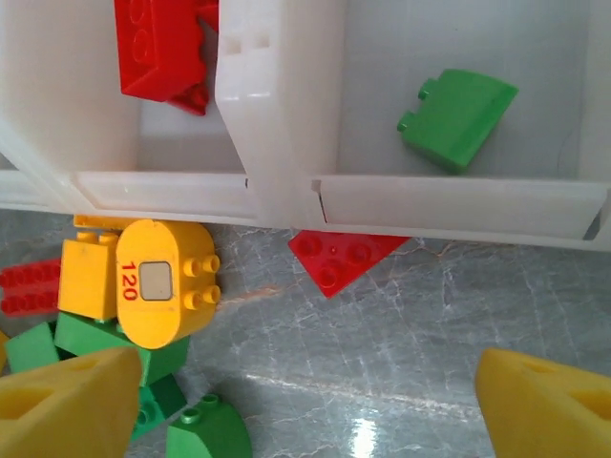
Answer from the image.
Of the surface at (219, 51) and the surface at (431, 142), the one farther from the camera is the surface at (431, 142).
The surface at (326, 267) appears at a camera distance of 163 mm.
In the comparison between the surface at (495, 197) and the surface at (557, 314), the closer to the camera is the surface at (495, 197).
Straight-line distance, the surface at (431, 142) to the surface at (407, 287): 67 mm.
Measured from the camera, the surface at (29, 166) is 167 mm away.
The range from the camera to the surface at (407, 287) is 172 mm.
